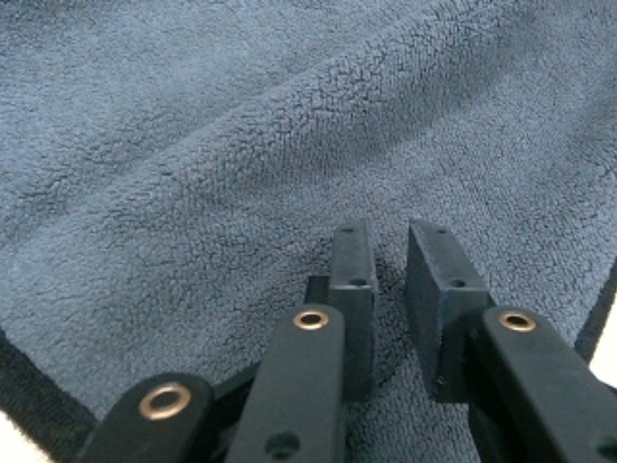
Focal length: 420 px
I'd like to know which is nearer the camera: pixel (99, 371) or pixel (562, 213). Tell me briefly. Pixel (99, 371), by the look of it.
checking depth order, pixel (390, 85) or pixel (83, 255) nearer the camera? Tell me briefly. Pretty sure it's pixel (83, 255).
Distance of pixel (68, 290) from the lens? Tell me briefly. Maybe 0.100m.
